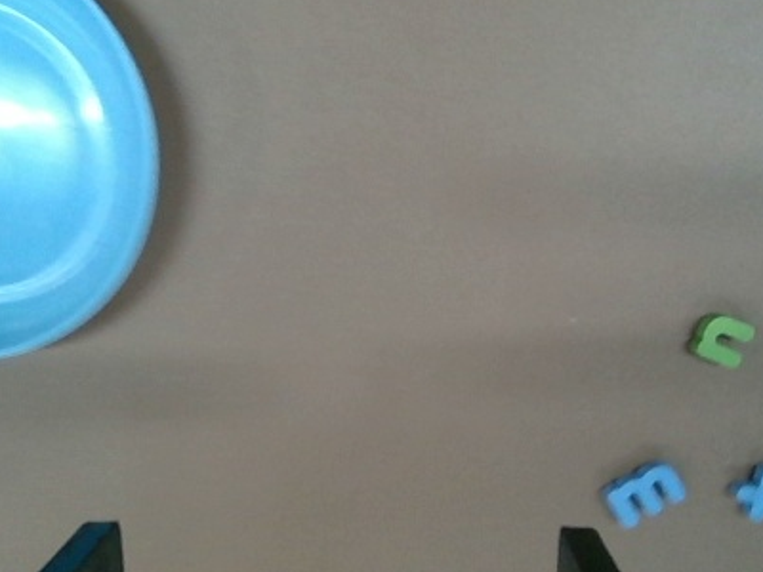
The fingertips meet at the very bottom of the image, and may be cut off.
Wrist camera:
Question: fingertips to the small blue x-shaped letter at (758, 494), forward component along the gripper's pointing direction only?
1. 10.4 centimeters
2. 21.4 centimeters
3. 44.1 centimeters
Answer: 2. 21.4 centimeters

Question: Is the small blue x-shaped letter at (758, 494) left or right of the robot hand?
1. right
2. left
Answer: 1. right

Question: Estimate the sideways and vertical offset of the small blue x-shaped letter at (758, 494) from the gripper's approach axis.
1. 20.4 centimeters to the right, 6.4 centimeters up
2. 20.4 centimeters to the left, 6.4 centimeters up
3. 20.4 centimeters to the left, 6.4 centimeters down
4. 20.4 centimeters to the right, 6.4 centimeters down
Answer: 4. 20.4 centimeters to the right, 6.4 centimeters down

